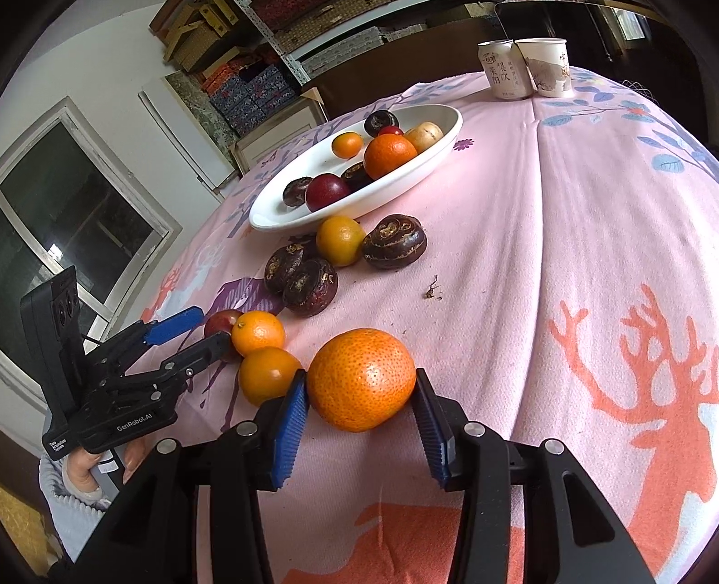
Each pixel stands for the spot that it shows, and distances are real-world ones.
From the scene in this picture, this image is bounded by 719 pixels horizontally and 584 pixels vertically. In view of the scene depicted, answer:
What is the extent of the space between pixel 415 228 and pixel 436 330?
6.7cm

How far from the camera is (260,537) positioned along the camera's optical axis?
39 mm

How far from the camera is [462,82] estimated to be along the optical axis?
39.7 centimetres

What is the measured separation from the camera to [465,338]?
126 mm

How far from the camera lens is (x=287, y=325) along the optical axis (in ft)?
0.660

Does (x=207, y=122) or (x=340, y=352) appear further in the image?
(x=207, y=122)

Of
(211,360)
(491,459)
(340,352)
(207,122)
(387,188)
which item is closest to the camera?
(491,459)

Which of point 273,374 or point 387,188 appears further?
point 387,188

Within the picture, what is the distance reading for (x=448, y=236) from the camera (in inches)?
6.98

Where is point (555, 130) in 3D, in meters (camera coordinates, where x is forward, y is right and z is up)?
(0.186, 0.187, 0.159)

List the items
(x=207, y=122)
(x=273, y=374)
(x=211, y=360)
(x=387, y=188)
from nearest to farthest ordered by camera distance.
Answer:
(x=273, y=374) → (x=211, y=360) → (x=387, y=188) → (x=207, y=122)

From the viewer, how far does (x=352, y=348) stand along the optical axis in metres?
0.104

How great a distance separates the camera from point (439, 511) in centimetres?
8.1

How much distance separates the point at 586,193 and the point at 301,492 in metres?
0.247

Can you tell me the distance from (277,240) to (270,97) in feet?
4.578

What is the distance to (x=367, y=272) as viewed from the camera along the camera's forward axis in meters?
0.193

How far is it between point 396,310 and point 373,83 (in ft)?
3.970

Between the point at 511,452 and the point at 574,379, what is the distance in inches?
1.97

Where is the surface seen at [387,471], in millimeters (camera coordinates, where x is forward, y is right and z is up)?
(102, 12, -77)

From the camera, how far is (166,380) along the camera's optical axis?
0.135 metres

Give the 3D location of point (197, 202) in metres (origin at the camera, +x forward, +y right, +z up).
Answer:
(1.295, -0.889, 0.502)

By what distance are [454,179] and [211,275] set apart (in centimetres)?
33.1

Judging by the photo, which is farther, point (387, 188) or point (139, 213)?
point (139, 213)
